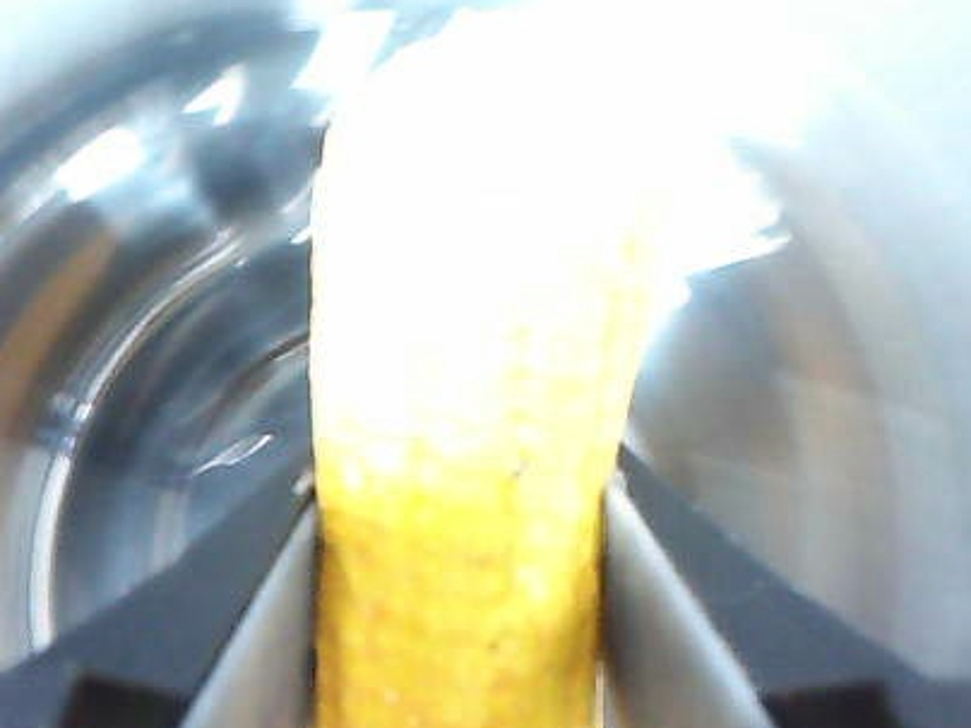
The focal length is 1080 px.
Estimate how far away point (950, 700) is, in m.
0.069
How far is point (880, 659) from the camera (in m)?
0.087
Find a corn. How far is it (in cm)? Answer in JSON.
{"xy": [481, 299], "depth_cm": 10.5}
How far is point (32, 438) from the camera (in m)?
0.289
